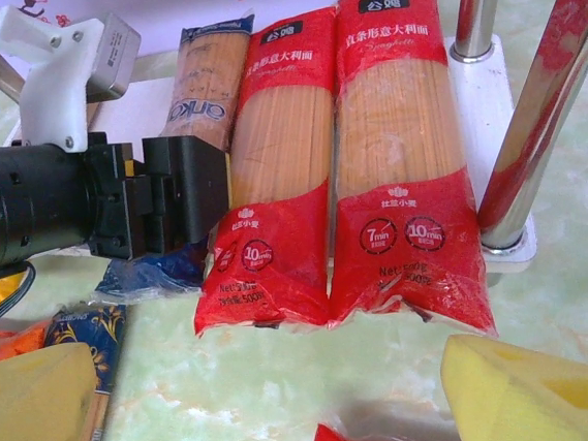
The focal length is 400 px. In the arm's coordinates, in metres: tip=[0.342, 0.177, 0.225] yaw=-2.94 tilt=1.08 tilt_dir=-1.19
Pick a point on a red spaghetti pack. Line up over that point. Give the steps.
Red spaghetti pack: pixel (268, 277)
Going straight down, the gripper lands at: (373, 437)
Gap right in the picture ≈ -0.034 m
Gap up in the picture ≈ 0.072 m
Picture right, in the arm's axes = (cos(yaw), sin(yaw)) = (cos(-2.94), sin(-2.94)) = (-0.980, -0.200)
Picture up, in the arm's axes = (-sin(yaw), cos(yaw)) = (0.200, -0.980)
Move = gap right * picture right + gap up * picture up = -0.034 * (-0.980, -0.200) + 0.072 * (0.200, -0.980) = (0.048, -0.064) m
Goal = tip + move = (0.342, 0.177) + (0.048, -0.064) = (0.390, 0.113) m
Distance to move = sqrt(0.048^2 + (-0.064)^2) = 0.080 m
Lined up to begin with (within 0.02 m)? 0.080 >= 0.02, so no
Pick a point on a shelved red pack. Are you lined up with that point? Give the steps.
Shelved red pack: pixel (407, 233)
Going straight down, the gripper lands at: (373, 437)
Gap right in the picture ≈ 0.044 m
Gap up in the picture ≈ 0.084 m
Picture right, in the arm's axes = (cos(yaw), sin(yaw)) = (cos(-2.94), sin(-2.94)) = (-0.980, -0.200)
Picture up, in the arm's axes = (-sin(yaw), cos(yaw)) = (0.200, -0.980)
Move = gap right * picture right + gap up * picture up = 0.044 * (-0.980, -0.200) + 0.084 * (0.200, -0.980) = (-0.026, -0.091) m
Goal = tip + move = (0.342, 0.177) + (-0.026, -0.091) = (0.316, 0.086) m
Distance to move = sqrt((-0.026)^2 + (-0.091)^2) = 0.095 m
Lined up (within 0.02 m)? 0.095 >= 0.02, so no
